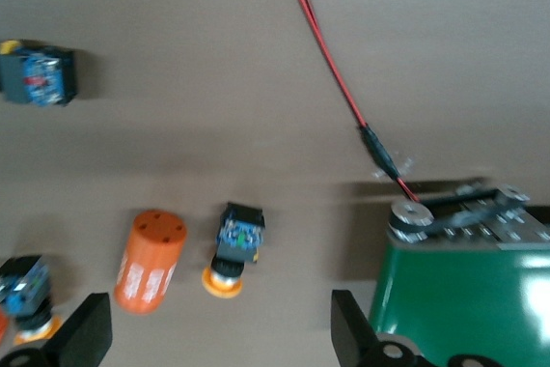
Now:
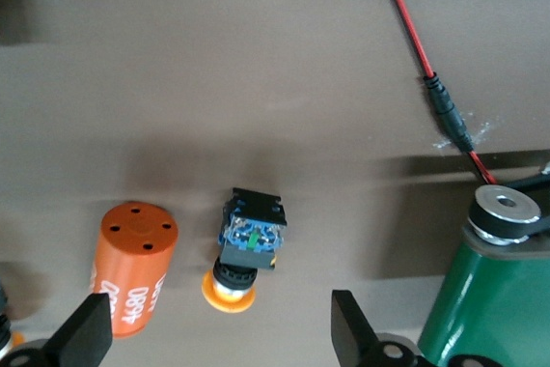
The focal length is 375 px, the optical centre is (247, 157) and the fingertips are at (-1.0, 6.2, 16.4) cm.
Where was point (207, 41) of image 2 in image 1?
[213, 100]
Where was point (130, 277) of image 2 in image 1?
[152, 261]
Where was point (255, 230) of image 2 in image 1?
[242, 232]
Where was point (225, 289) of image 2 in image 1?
[219, 278]
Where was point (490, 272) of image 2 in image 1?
[406, 263]
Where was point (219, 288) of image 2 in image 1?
[215, 277]
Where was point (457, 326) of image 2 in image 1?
[390, 307]
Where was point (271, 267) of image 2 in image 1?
[254, 262]
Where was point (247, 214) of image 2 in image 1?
[237, 219]
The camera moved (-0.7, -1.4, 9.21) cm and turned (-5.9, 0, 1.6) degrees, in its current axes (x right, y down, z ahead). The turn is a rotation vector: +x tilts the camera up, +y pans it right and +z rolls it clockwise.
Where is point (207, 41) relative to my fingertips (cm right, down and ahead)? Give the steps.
Match in image 1: (213, 100)
Lens distortion: small
Corrected for the turn = (213, 100) rotated by (5.9, 0, -1.6) degrees = (210, 61)
Disparity in y = 61 - 41 = 20 px
Pixels from centre = 61 - 157 = -96 px
Depth = (focal length * move down - pixels from centre * move ahead) / disparity = (375 * (-1.4) - (-96) * 9.21) / 20 = (-525 - (-884.16)) / 20 = 359.16 / 20 = 18.0 cm
Right of the camera = (x - centre x) * depth / focal length = (207 - 247) * 18.0 / 375 = -1.9 cm
Down from the camera = (y - centre y) * depth / focal length = (41 - 157) * 18.0 / 375 = -5.6 cm
From the fingertips = (right, down, depth) - fingertips = (-1.9, -5.6, 18.0) - (-1.0, 6.2, 16.4) = (-0.9, -11.8, 1.6) cm
Between the fingers? no
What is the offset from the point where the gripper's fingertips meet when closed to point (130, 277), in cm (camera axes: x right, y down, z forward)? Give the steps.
Match in image 1: (152, 261)
Lens distortion: small
Corrected for the turn = (152, 261) rotated by (5.9, 0, -1.6) degrees = (157, 223)
Disparity in y = 223 - 277 = -54 px
Pixels from centre = 223 - 157 = 66 px
Depth = (focal length * move down - pixels from centre * move ahead) / disparity = (375 * (-1.4) - 66 * 9.21) / (-54) = (-525 - 607.86) / (-54) = -1132.86 / (-54) = 21.0 cm
Right of the camera = (x - centre x) * depth / focal length = (130 - 247) * 21.0 / 375 = -6.6 cm
Down from the camera = (y - centre y) * depth / focal length = (277 - 157) * 21.0 / 375 = 6.7 cm
From the fingertips = (right, down, depth) - fingertips = (-6.6, 6.7, 21.0) - (-1.0, 6.2, 16.4) = (-5.6, 0.5, 4.6) cm
Between the fingers? no
